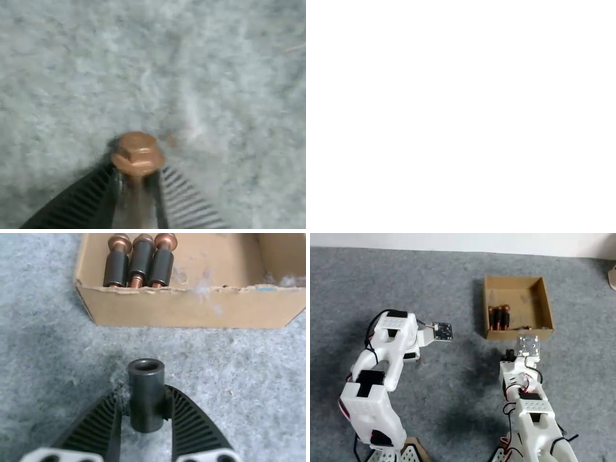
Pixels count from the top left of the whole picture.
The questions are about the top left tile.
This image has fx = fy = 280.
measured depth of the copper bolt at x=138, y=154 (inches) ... 4.3
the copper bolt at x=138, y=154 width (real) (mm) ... 19
